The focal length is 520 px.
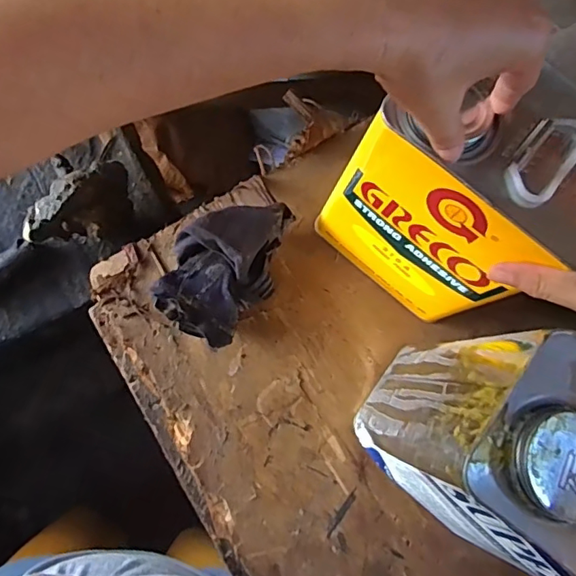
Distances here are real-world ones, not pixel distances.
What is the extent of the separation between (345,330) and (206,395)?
14.8 centimetres

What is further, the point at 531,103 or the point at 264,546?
the point at 264,546

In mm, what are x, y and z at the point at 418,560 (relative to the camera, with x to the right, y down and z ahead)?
(112, 237, 488)

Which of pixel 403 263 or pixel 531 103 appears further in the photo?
pixel 403 263

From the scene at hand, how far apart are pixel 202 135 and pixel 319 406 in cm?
59.1

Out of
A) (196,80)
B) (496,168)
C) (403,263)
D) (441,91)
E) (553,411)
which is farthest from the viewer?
(403,263)

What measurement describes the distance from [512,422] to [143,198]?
1.436ft

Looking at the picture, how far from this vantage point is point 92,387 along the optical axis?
1.23m

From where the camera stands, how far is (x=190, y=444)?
0.48 m

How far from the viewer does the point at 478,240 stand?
0.35 m

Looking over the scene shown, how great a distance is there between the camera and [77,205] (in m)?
0.50

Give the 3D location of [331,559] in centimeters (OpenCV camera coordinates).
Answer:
(3.6, 23.5, 47.8)

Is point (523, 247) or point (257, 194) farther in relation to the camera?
point (257, 194)

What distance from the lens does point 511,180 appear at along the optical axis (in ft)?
1.04

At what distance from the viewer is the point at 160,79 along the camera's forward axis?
0.18 m

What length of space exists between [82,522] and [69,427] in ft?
1.69

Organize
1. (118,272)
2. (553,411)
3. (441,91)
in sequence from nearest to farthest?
1. (441,91)
2. (553,411)
3. (118,272)

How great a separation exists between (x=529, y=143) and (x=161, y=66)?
24.3 centimetres

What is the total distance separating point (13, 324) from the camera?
1.827 ft

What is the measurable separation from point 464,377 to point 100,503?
3.543ft

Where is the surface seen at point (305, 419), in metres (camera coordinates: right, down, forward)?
(0.014, 0.121, 0.496)

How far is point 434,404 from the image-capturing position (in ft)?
1.18

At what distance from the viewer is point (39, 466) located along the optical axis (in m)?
1.21
